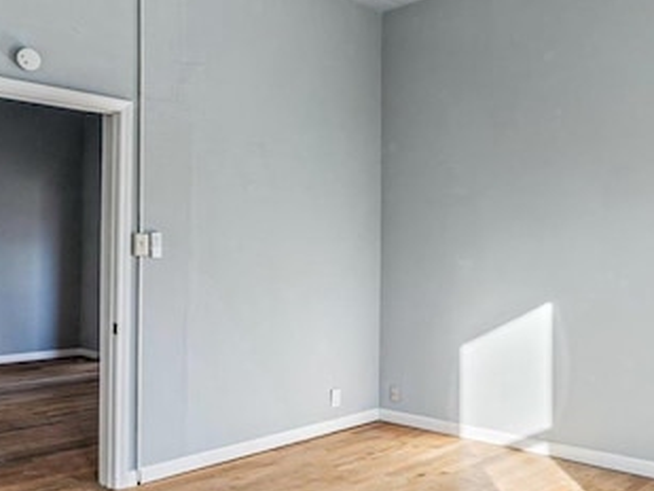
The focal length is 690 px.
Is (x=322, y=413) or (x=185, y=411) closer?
(x=185, y=411)

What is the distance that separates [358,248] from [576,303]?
1766mm

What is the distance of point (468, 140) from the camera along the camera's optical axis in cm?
489

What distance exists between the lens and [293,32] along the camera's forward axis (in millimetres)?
4920

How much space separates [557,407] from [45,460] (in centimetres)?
331

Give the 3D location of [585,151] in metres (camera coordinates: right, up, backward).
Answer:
(1.63, 0.59, -4.23)

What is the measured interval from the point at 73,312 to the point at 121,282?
19.0 ft

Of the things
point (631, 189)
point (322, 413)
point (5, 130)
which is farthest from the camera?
point (5, 130)

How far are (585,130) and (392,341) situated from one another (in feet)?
7.20

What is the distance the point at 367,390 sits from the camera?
17.8 ft

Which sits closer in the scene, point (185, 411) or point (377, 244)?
point (185, 411)

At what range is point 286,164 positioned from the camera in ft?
15.9

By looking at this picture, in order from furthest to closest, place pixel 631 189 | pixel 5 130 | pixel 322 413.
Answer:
1. pixel 5 130
2. pixel 322 413
3. pixel 631 189

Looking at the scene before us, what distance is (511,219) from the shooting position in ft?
15.2

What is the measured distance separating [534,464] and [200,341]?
223 centimetres

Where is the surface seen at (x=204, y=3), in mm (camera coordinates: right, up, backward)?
(-740, 1491, -4401)

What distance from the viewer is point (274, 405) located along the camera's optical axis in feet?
15.6

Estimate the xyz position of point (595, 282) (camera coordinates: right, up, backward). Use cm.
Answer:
(168, -23, -417)

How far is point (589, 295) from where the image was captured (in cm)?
420

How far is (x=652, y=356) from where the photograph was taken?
154 inches

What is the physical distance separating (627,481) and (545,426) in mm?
680

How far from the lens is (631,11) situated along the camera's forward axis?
4044 mm

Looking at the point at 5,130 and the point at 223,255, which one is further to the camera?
the point at 5,130
